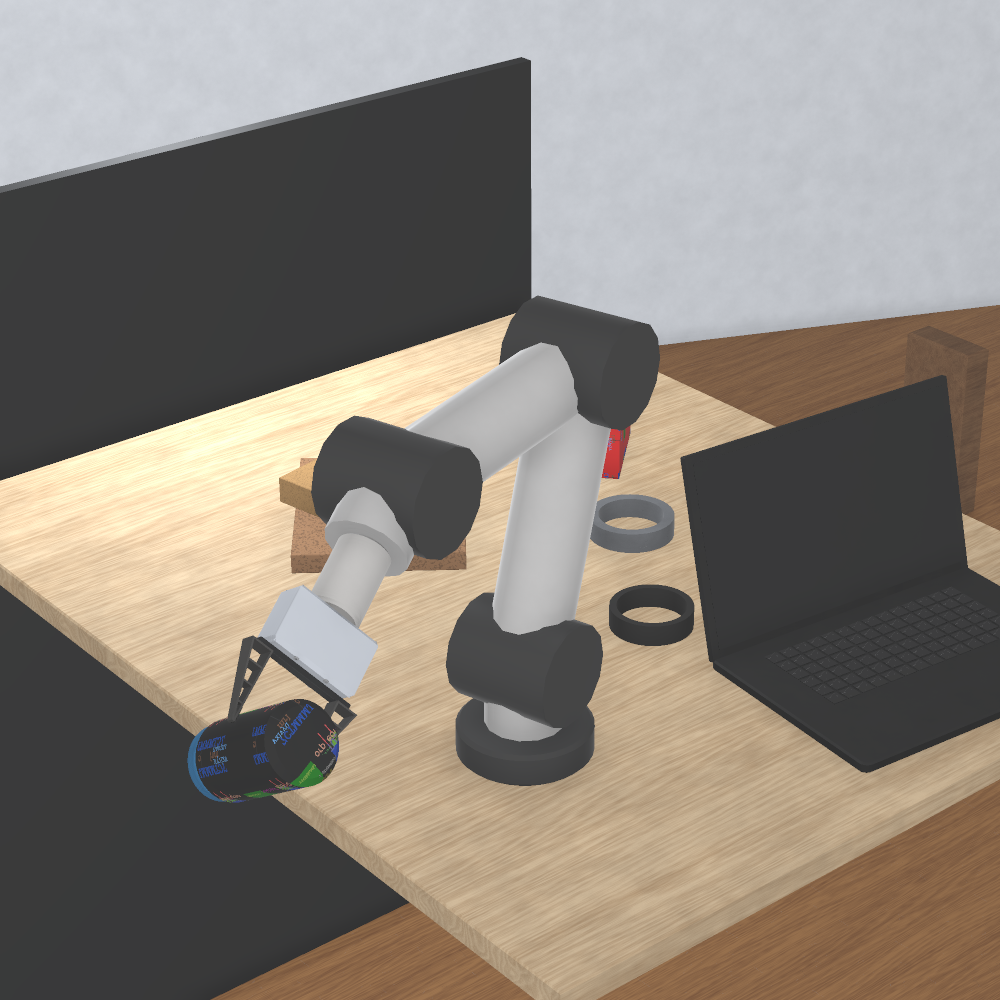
**Question:** Estimate depth: the spot at pixel (668, 606). Give it in m. Answer in JSON.
**Answer:** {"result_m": 2.60}

**Question:** So how far away from us is the laptop @ (848, 576) in this picture, in m? Answer in JSON.
**Answer:** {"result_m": 2.56}

**Question:** What's the distance to the spot at pixel (714, 609) from the camera position, in m? Answer in JSON.
**Answer:** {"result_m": 2.47}

**Question:** How far away from the viewer does the jar @ (264, 752) sit, in m? Answer in JSON.
**Answer:** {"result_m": 1.92}

**Question:** How far from the camera would you say the spot at pixel (770, 626) is, in m? Answer in JSON.
**Answer:** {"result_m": 2.51}

